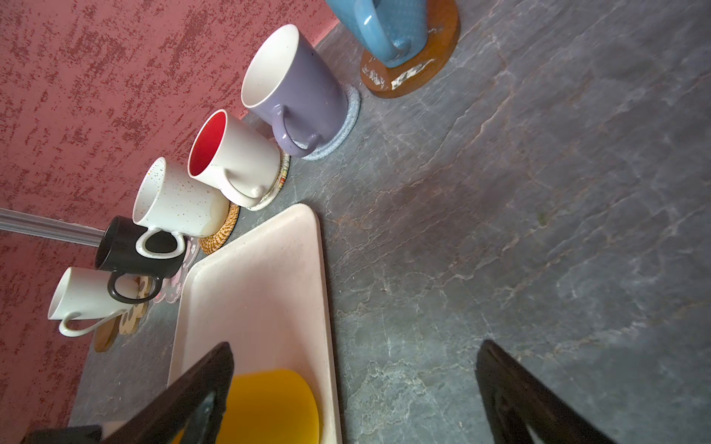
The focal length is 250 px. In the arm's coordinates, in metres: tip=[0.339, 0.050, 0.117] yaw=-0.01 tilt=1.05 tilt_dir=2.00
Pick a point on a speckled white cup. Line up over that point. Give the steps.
Speckled white cup: pixel (179, 205)
Going straight down, the gripper lands at: (438, 348)
Error right in the picture ≈ -0.287 m
Error up in the picture ≈ 0.155 m
Picture right, in the arm's axes = (cos(yaw), sin(yaw)) = (cos(-0.01), sin(-0.01)) = (1.000, -0.010)
Picture up, in the arm's axes = (-sin(yaw), cos(yaw)) = (0.010, 1.000)
Move = error right × picture right + error up × picture up = -0.287 × (1.000, -0.010) + 0.155 × (0.010, 1.000) = (-0.285, 0.158) m
New position = tip + move = (0.339, 0.050) + (-0.285, 0.158) = (0.054, 0.208) m
Distance to move = √((-0.285)² + 0.158²) = 0.326 m
Lined up to begin with (within 0.02 m)? 0.326 ≥ 0.02, so no
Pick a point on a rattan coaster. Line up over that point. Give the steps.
Rattan coaster: pixel (211, 242)
Going straight down, the gripper lands at: (438, 348)
Error right in the picture ≈ -0.330 m
Error up in the picture ≈ 0.136 m
Picture right, in the arm's axes = (cos(yaw), sin(yaw)) = (cos(-0.01), sin(-0.01)) = (1.000, -0.010)
Picture up, in the arm's axes = (-sin(yaw), cos(yaw)) = (0.010, 1.000)
Move = error right × picture right + error up × picture up = -0.330 × (1.000, -0.010) + 0.136 × (0.010, 1.000) = (-0.329, 0.139) m
New position = tip + move = (0.339, 0.050) + (-0.329, 0.139) = (0.010, 0.189) m
Distance to move = √((-0.329)² + 0.139²) = 0.357 m
Lined up to begin with (within 0.02 m)? 0.357 ≥ 0.02, so no
